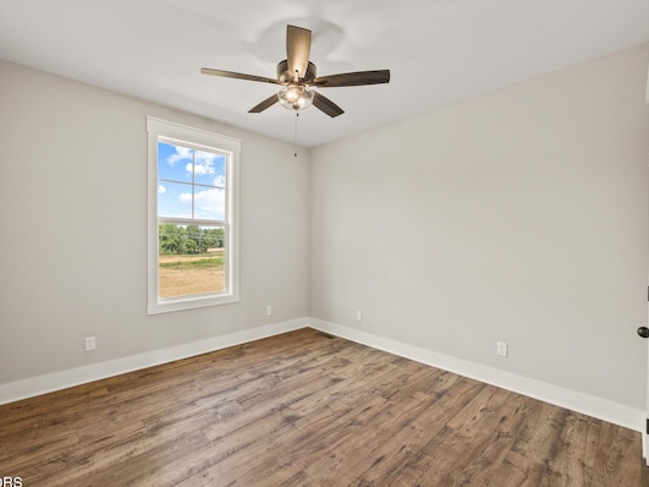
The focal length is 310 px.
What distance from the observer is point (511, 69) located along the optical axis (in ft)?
8.67

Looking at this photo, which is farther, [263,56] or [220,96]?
[220,96]

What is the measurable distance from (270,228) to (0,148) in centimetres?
273

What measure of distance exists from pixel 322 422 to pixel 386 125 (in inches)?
126

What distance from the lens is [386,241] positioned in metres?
3.82

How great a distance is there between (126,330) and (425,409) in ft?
9.31

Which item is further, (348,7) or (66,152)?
(66,152)

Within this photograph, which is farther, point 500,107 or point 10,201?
point 500,107

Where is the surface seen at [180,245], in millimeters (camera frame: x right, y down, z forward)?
(-1661, 23, 3447)

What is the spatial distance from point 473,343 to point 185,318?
3.02 metres

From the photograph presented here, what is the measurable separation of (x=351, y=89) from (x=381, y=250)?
183cm

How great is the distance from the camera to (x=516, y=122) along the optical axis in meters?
2.87

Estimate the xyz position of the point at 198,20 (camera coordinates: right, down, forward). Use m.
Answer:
(-0.83, -1.45, 1.98)

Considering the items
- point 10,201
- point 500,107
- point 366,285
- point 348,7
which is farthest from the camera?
point 366,285

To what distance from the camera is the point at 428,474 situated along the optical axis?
1826mm

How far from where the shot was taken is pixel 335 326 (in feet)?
14.3

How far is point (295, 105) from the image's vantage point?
224 centimetres

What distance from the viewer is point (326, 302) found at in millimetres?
4492

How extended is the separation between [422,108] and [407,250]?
59.8 inches

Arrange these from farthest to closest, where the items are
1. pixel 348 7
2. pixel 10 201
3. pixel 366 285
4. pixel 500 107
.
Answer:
pixel 366 285
pixel 500 107
pixel 10 201
pixel 348 7

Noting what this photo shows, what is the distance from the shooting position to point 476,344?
10.2 ft

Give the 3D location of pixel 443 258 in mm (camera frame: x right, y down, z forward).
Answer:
(1218, 161, 3328)

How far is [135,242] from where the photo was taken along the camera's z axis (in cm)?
301
